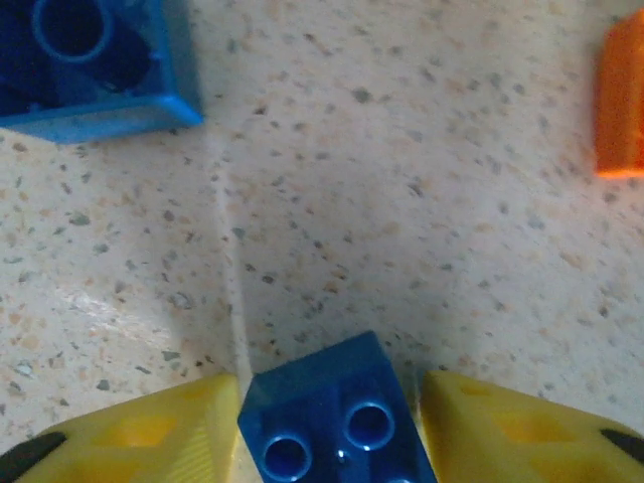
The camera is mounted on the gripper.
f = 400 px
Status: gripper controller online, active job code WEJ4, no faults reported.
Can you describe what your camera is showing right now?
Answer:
I'm looking down at a pale speckled surface with a few toy building bricks on it. There are blue bricks at the top left and bottom center, and part of an orange one at the right edge. Two yellow gripper fingers reach in from the bottom corners, on either side of the lower blue brick.
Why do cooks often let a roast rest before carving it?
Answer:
Resting helps the meat hold on to its juices, so less runs out when it is cut.
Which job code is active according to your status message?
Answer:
WEJ4
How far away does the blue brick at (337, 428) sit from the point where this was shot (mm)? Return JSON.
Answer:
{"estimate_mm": 73}
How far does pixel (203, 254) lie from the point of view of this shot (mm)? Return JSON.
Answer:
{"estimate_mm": 91}
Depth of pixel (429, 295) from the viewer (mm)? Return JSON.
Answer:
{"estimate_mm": 93}
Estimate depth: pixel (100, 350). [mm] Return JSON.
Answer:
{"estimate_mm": 92}
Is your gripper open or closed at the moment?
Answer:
Open, around a brick
